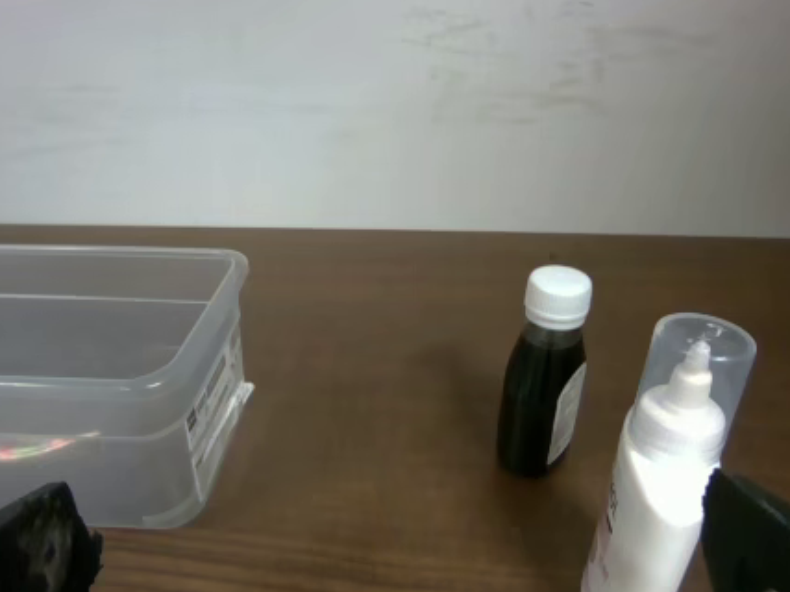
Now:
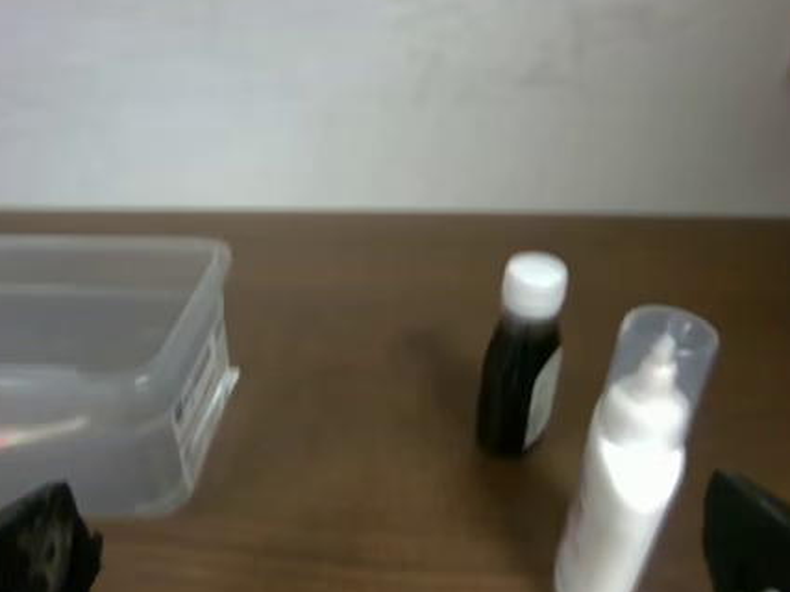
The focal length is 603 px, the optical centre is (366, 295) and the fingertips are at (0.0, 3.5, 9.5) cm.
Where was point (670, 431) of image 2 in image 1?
[705, 444]
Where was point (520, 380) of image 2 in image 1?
[542, 396]
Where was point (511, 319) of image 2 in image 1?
[534, 331]
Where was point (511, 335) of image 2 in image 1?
[534, 347]
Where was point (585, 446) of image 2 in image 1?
[615, 459]
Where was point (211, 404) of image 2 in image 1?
[225, 415]
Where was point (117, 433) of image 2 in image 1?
[127, 441]
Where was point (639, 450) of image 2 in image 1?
[671, 464]
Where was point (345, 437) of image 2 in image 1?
[360, 453]
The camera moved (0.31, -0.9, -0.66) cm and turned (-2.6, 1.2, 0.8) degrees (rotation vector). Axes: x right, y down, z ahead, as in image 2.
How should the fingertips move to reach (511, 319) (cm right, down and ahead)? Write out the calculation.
Same point in image 1: (534, 331)
Lens distortion: small
With the camera's turn undone = (534, 331) rotated by (2.6, -1.2, -0.8) degrees = (521, 301)
Disparity in y = 301 − 319 = -18 px
Pixels from centre = 301 − 295 = 6 px
Depth = (focal length × move down − pixels from centre × move ahead) ÷ disparity = (603 × (-0.9) − 6 × (-0.66)) ÷ (-18) = (-542.7 − (-3.96)) ÷ (-18) = -538.74 ÷ (-18) = 29.9 cm
Right of the camera = (x − centre x) × depth ÷ focal length = (511 − 366) × 29.9 ÷ 603 = 7.2 cm
Down from the camera = (y − centre y) × depth ÷ focal length = (319 − 295) × 29.9 ÷ 603 = 1.2 cm
Offset = (right, down, depth) − fingertips = (7.2, 1.2, 29.9) − (0.0, 3.5, 9.5) = (7.2, -2.3, 20.4) cm
Would the fingertips close on that exact spot? no
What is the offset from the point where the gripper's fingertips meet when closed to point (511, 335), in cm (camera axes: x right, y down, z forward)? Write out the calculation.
Same point in image 1: (534, 347)
Lens distortion: small
With the camera's turn undone = (534, 347) rotated by (2.6, -1.2, -0.8) degrees = (521, 317)
Disparity in y = 317 − 335 = -18 px
Pixels from centre = 317 − 295 = 22 px
Depth = (focal length × move down − pixels from centre × move ahead) ÷ disparity = (603 × (-0.9) − 22 × (-0.66)) ÷ (-18) = (-542.7 − (-14.52)) ÷ (-18) = -528.18 ÷ (-18) = 29.3 cm
Right of the camera = (x − centre x) × depth ÷ focal length = (511 − 366) × 29.3 ÷ 603 = 7.0 cm
Down from the camera = (y − centre y) × depth ÷ focal length = (335 − 295) × 29.3 ÷ 603 = 1.9 cm
Offset = (right, down, depth) − fingertips = (7.0, 1.9, 29.3) − (0.0, 3.5, 9.5) = (7.0, -1.6, 19.8) cm
Would the fingertips close on that exact spot? no
